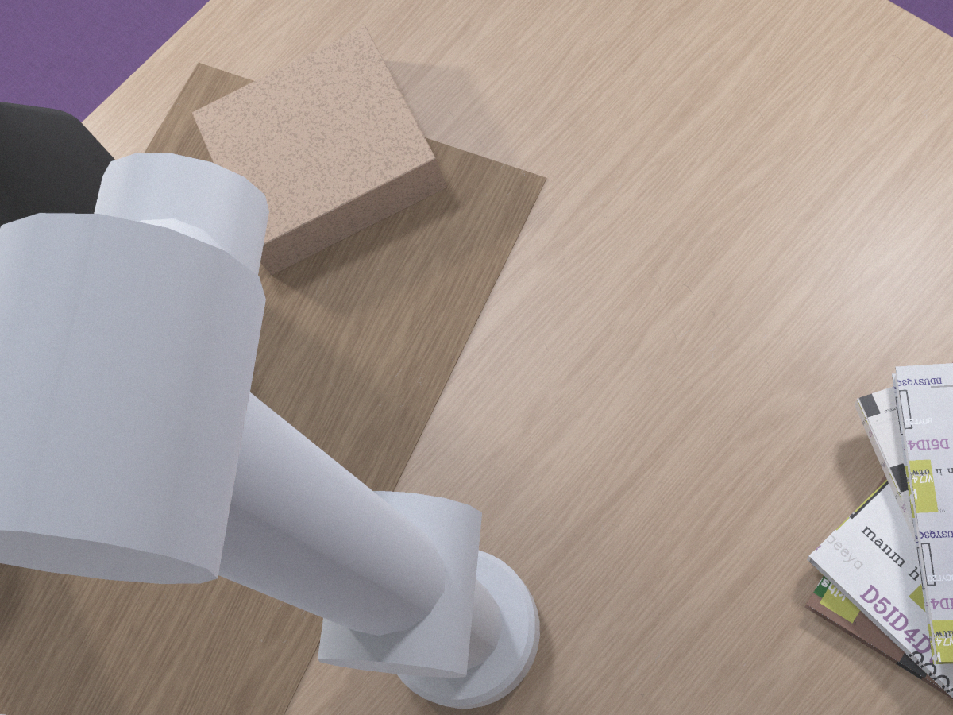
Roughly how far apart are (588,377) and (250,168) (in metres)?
0.319

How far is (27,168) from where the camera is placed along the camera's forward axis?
0.678 metres

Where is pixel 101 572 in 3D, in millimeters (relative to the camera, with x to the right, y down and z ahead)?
(-112, 64, 338)

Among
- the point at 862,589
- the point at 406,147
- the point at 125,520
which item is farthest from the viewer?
the point at 406,147

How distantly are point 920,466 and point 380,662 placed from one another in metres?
0.379

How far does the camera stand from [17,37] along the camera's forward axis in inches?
73.31

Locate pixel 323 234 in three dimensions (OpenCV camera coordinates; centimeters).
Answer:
(-12.3, -9.8, 90.8)

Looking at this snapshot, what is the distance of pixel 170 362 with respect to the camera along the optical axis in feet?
0.997

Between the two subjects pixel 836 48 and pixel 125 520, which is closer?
pixel 125 520

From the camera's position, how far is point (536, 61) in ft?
3.140

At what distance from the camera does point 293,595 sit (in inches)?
17.98

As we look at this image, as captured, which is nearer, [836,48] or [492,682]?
[492,682]

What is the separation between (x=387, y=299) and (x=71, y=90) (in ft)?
3.723

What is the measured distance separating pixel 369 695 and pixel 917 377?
43.3 cm

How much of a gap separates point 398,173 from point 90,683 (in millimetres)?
447

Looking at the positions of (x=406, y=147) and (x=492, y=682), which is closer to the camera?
(x=492, y=682)

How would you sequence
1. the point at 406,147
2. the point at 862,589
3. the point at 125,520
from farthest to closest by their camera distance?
the point at 406,147 > the point at 862,589 > the point at 125,520

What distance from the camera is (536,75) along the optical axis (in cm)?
95.2

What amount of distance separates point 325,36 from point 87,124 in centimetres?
22.8

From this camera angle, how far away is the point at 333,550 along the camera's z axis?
0.440 m

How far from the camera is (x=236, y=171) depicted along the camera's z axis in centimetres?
91.1

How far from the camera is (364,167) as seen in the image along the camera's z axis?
2.926 feet

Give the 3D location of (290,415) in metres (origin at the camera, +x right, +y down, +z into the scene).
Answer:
(-0.145, 0.045, 0.881)
